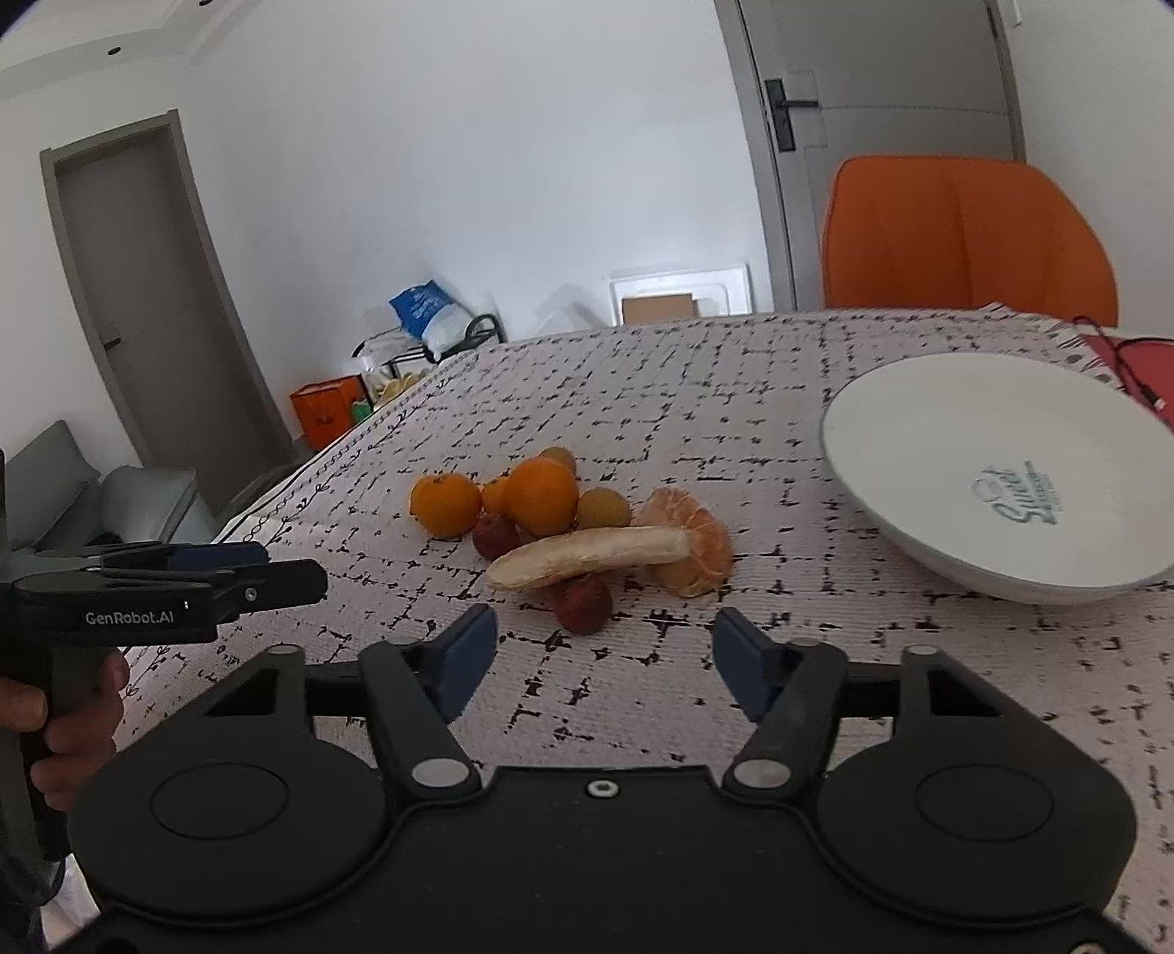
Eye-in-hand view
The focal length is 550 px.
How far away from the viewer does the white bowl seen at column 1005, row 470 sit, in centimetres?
roughly 23.0 cm

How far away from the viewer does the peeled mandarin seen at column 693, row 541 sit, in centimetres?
roughly 22.7 cm

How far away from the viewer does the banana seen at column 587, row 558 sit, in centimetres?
roughly 22.3 cm

